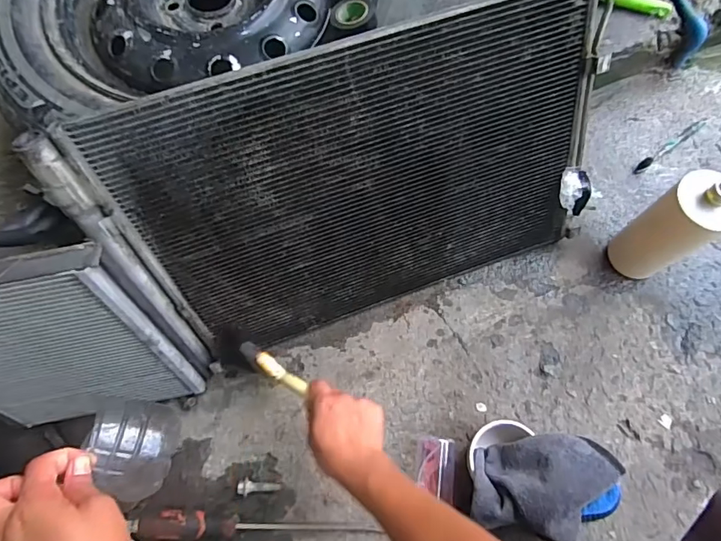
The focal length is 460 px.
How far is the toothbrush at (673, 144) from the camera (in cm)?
79.9
